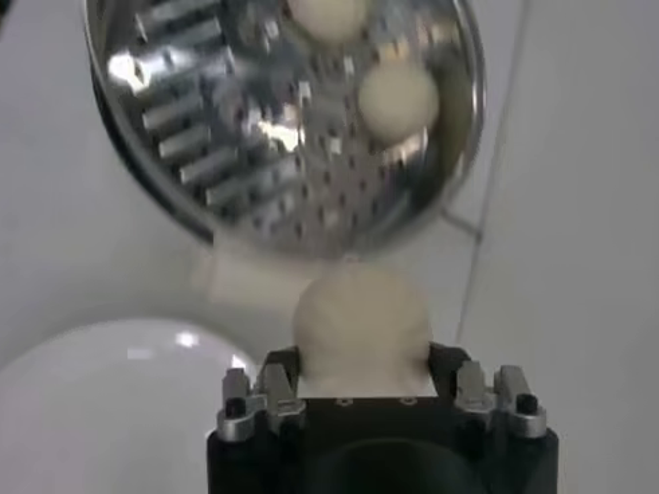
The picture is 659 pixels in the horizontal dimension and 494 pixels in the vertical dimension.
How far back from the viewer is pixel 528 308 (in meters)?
0.526

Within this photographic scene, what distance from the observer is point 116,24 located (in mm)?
323

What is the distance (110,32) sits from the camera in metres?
0.320

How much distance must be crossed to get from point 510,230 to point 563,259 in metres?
0.100

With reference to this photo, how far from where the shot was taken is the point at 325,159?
0.388 m

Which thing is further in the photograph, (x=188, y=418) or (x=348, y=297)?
(x=188, y=418)

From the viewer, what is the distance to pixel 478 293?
1.989ft

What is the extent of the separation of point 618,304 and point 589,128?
230 mm

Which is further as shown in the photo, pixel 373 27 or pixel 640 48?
pixel 640 48

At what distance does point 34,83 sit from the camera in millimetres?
435

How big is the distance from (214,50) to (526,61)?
0.520m

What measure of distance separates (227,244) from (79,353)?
22.5cm

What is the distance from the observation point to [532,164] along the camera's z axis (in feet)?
1.967

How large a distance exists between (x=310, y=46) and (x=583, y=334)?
39.8cm

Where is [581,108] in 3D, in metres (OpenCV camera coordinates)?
(0.326, -0.179, 0.558)

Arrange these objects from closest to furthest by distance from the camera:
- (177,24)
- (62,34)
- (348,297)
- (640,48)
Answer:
(348,297) < (177,24) < (62,34) < (640,48)

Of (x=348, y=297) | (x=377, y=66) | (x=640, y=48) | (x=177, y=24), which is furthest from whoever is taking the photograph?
(x=640, y=48)

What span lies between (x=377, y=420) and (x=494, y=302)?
0.470m

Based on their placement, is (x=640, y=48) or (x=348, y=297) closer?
(x=348, y=297)

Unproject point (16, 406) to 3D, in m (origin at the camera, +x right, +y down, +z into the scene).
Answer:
(-0.277, 0.141, 0.396)

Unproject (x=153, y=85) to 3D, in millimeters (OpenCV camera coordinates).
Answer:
(-130, -120, 334)

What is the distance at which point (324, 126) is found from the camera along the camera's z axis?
388mm

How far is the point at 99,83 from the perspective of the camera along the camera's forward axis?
28.1 cm
